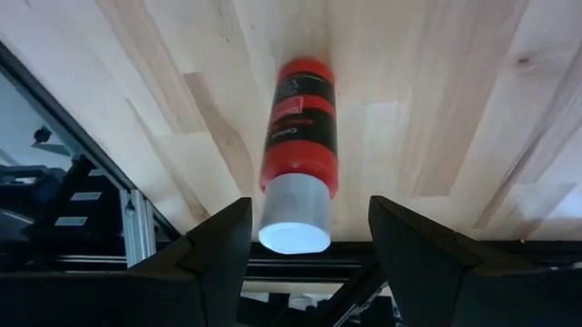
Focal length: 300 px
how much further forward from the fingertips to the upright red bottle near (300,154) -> Approx. 2 centimeters
